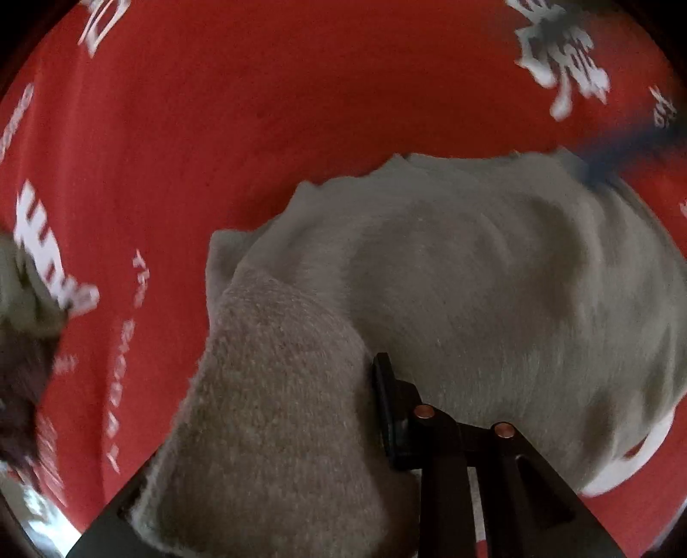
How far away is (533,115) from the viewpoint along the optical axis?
0.569 feet

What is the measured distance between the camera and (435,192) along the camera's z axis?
0.605ft

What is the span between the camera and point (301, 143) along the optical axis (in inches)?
7.98

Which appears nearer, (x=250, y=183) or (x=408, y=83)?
(x=408, y=83)

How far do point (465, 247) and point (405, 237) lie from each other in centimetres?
4.1

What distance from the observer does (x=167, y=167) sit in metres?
0.194

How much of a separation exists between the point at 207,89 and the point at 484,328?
268 mm

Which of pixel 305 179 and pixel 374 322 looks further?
pixel 305 179

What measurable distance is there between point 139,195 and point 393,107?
0.269 meters

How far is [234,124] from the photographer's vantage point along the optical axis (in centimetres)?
17.8

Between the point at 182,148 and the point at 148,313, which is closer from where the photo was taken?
the point at 182,148

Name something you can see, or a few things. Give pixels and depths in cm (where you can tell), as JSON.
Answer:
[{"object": "grey knit garment", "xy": [472, 279], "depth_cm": 14.5}, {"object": "white band", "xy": [621, 474]}, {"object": "red cloth", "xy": [215, 129], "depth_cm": 17.8}]

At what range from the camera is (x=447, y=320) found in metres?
0.135

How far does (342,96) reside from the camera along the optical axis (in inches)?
6.79

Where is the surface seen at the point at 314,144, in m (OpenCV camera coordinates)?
(-0.026, -0.128, 0.205)

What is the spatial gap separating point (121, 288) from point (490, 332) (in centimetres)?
44.0

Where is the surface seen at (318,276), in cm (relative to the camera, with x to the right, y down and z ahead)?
(-1.3, -0.7, 13.3)

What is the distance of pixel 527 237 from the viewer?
151 millimetres
